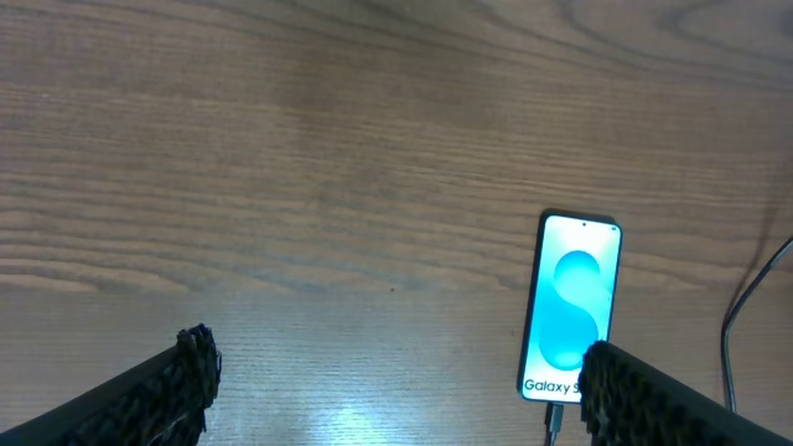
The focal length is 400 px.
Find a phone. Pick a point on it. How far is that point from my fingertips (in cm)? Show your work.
Where the fingertips would meet: at (395, 366), depth ≈ 9.5 cm
Phone: at (579, 239), depth ≈ 34.2 cm
Ahead = object depth − fingertip depth = 34.2 − 9.5 = 24.7 cm
Right of the fingertips ≈ 15.4 cm
Down from the fingertips ≈ -2.0 cm
Distance = √(ahead² + right² + down²) = √(24.7² + 15.4² + (-2.0)²) = 29.2 cm
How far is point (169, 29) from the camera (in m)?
0.293
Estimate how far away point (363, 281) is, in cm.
31.8
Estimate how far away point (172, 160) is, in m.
0.293
